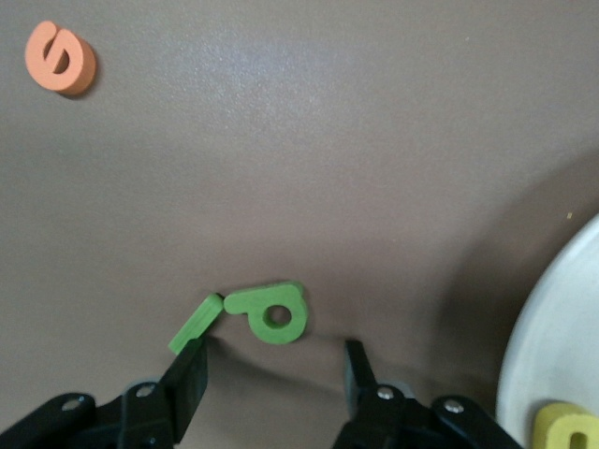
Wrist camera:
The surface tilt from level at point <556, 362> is 13°.
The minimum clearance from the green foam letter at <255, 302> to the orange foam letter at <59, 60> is 10.5cm.
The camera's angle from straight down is 9°.
